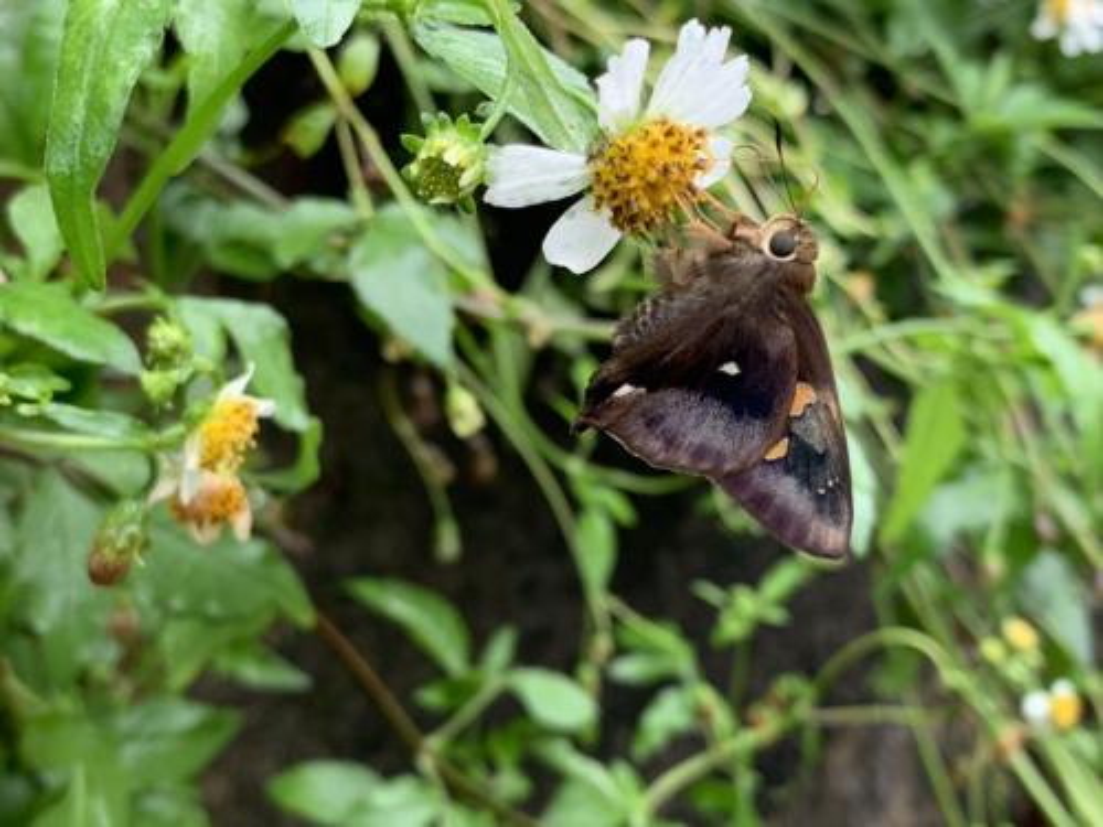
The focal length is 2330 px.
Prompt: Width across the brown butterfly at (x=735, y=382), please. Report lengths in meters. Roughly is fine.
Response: around 0.02 meters

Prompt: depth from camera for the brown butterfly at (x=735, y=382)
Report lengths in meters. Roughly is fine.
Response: around 0.19 meters

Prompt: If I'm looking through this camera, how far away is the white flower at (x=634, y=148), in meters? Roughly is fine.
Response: around 0.18 meters

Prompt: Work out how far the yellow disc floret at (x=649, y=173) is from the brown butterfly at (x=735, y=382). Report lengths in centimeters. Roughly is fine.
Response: around 2 centimeters

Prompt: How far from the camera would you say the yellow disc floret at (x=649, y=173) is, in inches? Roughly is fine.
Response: around 7 inches

